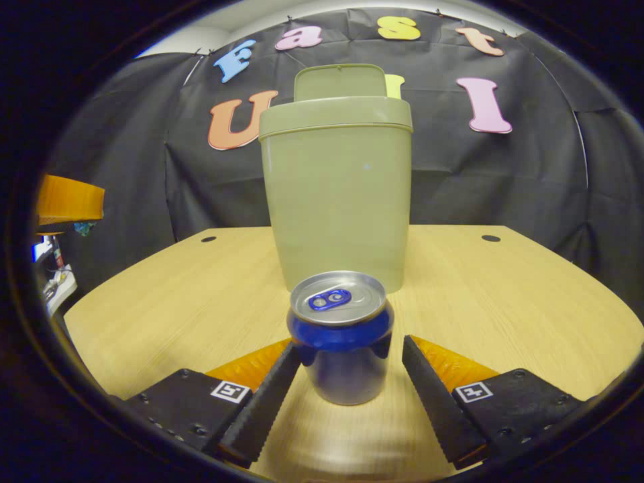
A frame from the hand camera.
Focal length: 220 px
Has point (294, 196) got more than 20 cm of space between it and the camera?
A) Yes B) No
A)
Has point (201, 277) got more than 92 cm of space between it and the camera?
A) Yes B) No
B)
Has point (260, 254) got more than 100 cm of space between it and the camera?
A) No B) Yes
A)
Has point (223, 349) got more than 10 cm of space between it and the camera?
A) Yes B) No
A)
